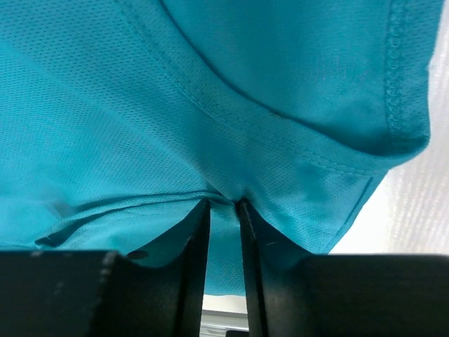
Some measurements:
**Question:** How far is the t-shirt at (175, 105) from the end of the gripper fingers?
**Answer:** Approx. 62 millimetres.

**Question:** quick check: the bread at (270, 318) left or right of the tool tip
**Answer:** I can't tell, because I don't see any bread.

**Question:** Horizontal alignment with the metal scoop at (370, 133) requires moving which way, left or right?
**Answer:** I don't see any metal scoop in this image.

